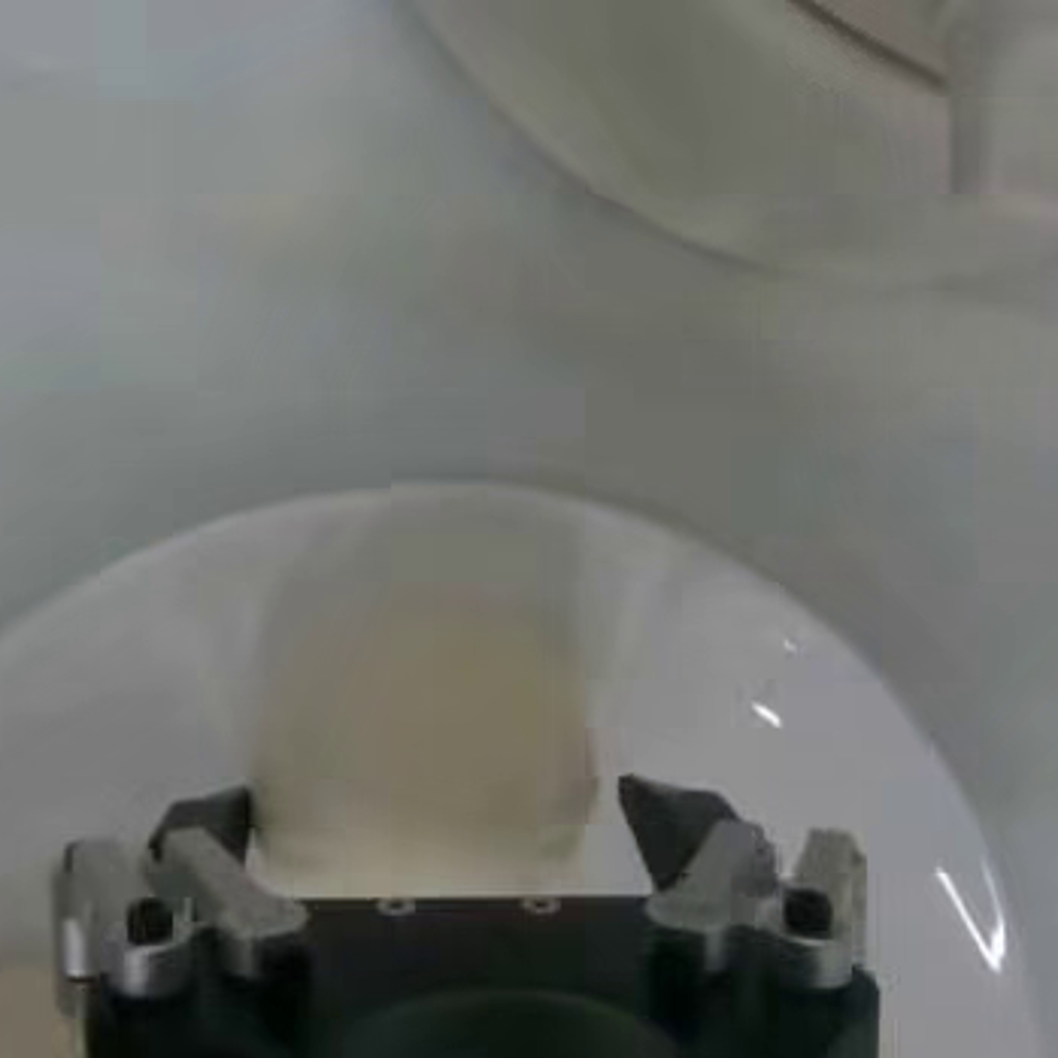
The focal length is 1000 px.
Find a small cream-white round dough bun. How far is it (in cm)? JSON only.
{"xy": [428, 783], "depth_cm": 23.3}
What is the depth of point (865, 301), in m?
0.268
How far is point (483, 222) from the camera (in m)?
0.248
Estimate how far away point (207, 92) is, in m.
0.236
